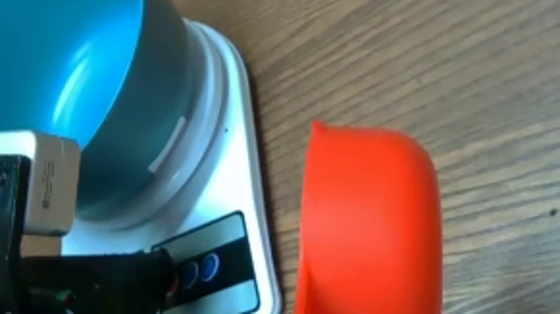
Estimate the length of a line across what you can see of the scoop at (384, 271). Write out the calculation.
Physical span ≈ 2.5 cm
Edges: (301, 263), (441, 277)
Span in the image = √((441 − 301)² + (277 − 263)²) = 141 px
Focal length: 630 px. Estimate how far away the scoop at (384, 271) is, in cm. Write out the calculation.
Distance = focal length × physical span / span in the image = 630 × 2.5 / 141 = 11.2 cm
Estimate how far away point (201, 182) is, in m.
0.36
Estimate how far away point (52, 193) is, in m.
0.26
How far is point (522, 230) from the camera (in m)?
0.28
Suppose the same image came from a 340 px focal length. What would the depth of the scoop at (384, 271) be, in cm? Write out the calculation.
Distance = focal length × physical span / span in the image = 340 × 2.5 / 141 = 6.0 cm
